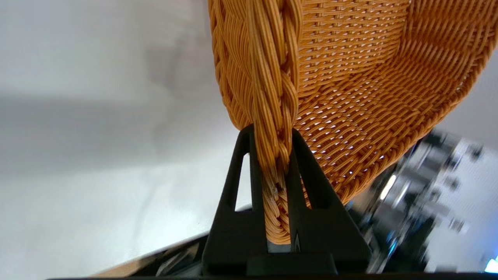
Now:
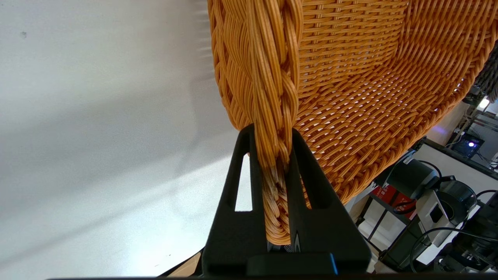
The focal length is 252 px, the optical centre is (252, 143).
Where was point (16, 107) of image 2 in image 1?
[206, 58]
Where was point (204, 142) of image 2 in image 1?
hidden
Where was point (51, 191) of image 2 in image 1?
[183, 121]
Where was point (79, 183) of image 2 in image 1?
[197, 123]
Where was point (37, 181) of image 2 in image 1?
[184, 110]
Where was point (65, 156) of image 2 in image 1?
[203, 99]
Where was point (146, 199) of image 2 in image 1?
[215, 156]
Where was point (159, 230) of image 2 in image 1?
[207, 191]
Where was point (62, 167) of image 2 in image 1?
[198, 106]
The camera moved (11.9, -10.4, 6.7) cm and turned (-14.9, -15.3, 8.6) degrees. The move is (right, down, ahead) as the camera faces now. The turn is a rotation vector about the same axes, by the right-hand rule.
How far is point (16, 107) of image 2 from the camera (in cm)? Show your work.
In image 1: (206, 58)
Lens distortion: small
Corrected for the turn = (206, 58) rotated by (14.9, 15.3, -8.6) degrees = (254, -17)
Parallax in x = 254 - 16 = 238 px
Pixels from centre = 254 - 252 = 2 px
Depth = (focal length · move right - pixels from centre · move ahead) / parallax = (252 · 11.9 - 2 · 6.7) / 238 = (2998.8 - 13.4) / 238 = 2985.4 / 238 = 12.5 cm
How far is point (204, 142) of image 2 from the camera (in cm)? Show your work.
In image 1: hidden, so can't triangulate
Estimated depth ≈ 21.4 cm
